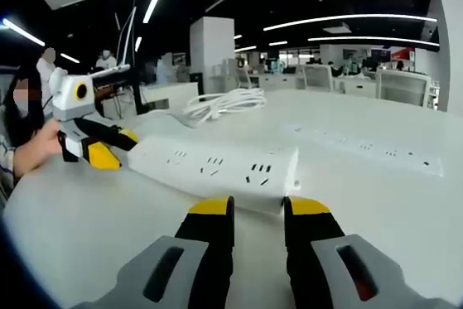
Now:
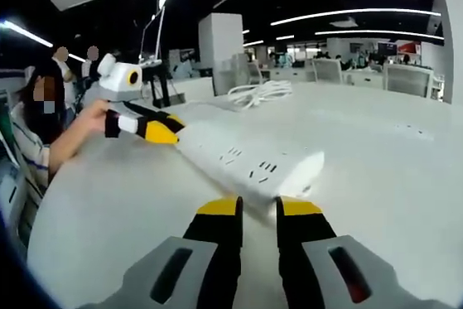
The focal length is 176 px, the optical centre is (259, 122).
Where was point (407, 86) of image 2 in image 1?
[400, 93]
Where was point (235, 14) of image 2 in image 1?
[227, 18]
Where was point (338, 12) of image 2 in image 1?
[331, 18]
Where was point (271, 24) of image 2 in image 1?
[263, 29]
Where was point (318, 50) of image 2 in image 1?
[311, 57]
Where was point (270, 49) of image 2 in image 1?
[263, 54]
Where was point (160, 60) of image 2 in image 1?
[128, 66]
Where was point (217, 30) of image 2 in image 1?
[208, 34]
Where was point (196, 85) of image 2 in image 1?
[181, 91]
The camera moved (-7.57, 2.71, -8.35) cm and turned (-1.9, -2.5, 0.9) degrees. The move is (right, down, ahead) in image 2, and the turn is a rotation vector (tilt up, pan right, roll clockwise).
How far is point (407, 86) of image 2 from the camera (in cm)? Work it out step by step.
Same point in image 1: (400, 93)
Lens distortion: too large to triangulate
Depth ≈ 99.9 cm
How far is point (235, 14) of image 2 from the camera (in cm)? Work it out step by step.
Same point in image 1: (227, 18)
Lens distortion: too large to triangulate
Depth ≈ 434.2 cm
